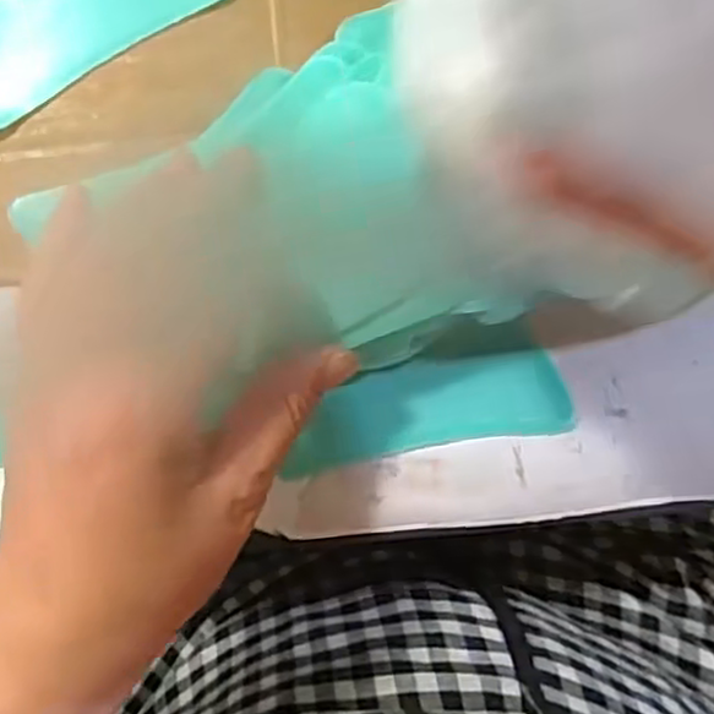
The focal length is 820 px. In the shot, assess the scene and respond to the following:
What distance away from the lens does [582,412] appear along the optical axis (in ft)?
1.042

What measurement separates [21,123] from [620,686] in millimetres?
328

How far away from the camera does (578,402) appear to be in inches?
12.50

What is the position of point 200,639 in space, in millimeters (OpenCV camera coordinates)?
(-81, 139, 419)

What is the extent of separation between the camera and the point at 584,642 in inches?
15.75

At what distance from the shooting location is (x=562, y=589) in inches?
17.19

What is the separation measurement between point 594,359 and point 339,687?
0.539 feet

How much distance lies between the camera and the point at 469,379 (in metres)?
0.314

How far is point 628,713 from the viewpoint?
364mm

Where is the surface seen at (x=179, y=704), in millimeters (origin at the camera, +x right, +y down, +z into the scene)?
(-86, 160, 392)

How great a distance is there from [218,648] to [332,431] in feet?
0.521

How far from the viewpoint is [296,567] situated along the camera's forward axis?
437 mm

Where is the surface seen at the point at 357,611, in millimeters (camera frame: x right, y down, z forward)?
(-4, 113, 391)

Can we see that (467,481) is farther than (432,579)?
No

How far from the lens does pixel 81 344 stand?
0.714 feet

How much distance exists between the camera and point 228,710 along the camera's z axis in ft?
1.176

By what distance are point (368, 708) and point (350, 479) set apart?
0.096 meters

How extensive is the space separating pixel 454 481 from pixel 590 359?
0.065 m

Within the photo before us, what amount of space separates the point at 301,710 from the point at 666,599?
0.191m
